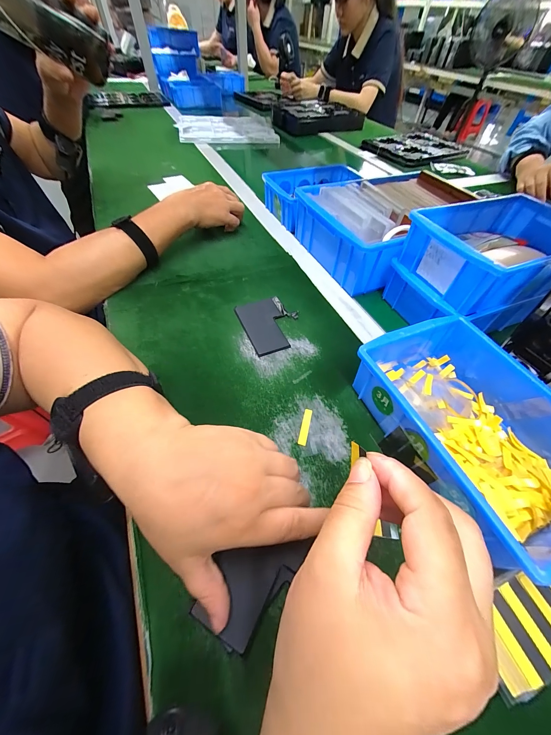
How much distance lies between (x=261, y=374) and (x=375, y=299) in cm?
25.0

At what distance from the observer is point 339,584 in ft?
0.33

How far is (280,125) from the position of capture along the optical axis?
1034mm

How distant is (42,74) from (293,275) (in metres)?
0.51

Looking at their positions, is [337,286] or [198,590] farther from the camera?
[337,286]

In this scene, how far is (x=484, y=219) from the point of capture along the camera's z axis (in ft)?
1.17

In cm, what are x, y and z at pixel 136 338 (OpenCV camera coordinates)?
(-17.7, -3.7, 33.1)

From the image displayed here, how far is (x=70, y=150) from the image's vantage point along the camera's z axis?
0.51 meters

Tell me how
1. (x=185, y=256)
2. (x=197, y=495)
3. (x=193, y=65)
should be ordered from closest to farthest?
(x=197, y=495) → (x=185, y=256) → (x=193, y=65)

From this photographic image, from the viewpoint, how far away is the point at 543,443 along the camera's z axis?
0.24 meters

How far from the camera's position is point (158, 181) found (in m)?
0.63

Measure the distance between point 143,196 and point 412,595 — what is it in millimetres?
776

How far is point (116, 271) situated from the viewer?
0.35m

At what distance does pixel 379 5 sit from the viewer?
1.10 meters

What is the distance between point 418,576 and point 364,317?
32.4 cm

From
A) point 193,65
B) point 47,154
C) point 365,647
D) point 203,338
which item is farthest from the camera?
point 193,65

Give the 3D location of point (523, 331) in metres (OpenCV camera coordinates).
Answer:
(0.244, -0.035, 0.257)

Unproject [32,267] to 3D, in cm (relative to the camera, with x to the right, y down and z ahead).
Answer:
(-29.3, -12.1, 31.5)

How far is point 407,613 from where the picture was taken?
0.292 feet

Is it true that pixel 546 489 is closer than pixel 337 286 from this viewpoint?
Yes

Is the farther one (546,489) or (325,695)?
(546,489)

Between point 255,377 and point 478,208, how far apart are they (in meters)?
0.36

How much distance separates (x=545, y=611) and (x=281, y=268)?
1.445 ft
